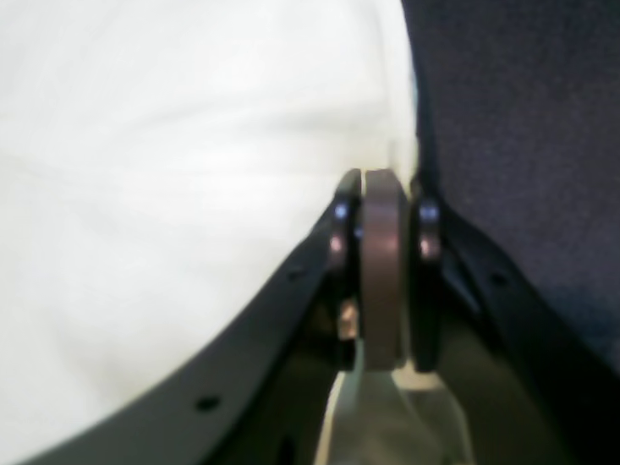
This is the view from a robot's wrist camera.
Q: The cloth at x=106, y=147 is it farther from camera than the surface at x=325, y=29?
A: Yes.
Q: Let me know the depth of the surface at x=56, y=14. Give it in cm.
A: 17.2cm.
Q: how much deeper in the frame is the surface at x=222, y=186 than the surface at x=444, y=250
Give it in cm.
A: 6.0cm.
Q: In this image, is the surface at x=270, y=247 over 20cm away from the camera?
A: No.
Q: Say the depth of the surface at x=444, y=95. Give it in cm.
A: 12.3cm.
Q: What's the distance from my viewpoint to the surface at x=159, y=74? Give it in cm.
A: 15.5cm.
